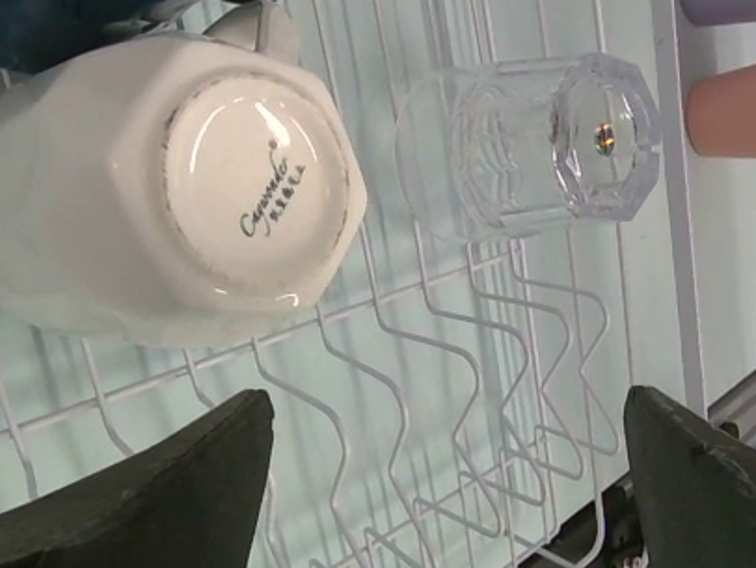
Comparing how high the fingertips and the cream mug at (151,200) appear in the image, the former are lower.
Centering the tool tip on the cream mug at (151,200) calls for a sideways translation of 5.8 cm left.
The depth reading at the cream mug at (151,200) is 14.4 cm.
